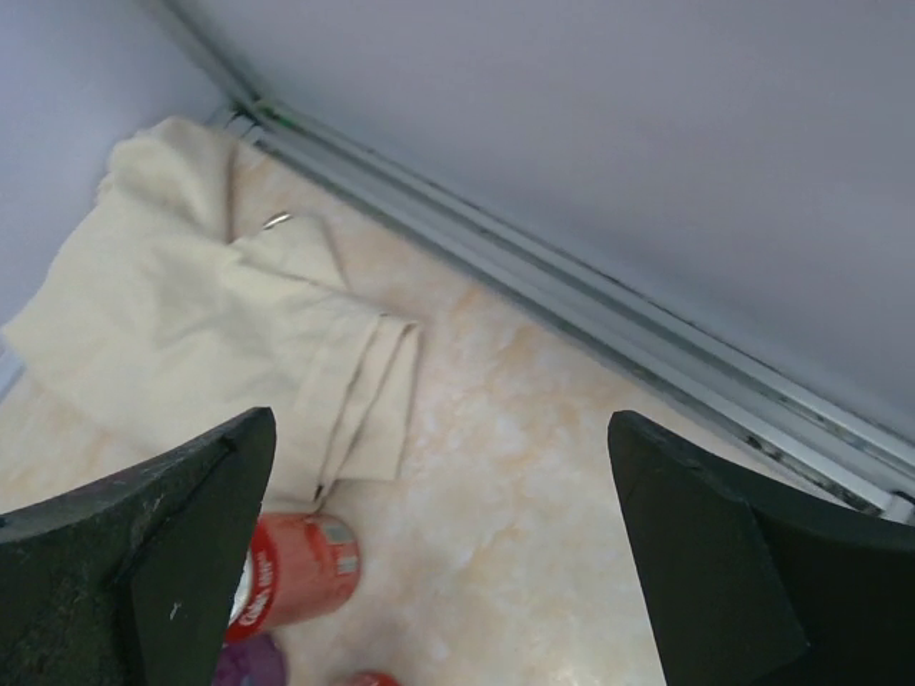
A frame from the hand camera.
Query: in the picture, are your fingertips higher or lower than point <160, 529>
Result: In the picture, the fingertips appear higher than point <160, 529>.
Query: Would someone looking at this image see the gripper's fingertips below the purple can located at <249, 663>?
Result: No.
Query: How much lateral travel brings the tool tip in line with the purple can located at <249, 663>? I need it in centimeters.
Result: Maybe 12.6 centimeters left.
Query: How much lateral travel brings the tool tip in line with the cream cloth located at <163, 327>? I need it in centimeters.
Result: Maybe 21.4 centimeters left.
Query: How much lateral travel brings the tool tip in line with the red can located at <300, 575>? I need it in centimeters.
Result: Maybe 8.1 centimeters left.
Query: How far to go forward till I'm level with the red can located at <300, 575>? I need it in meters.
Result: Around 0.019 meters forward.
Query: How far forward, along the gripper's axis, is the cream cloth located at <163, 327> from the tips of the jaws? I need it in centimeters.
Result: 19.7 centimeters.
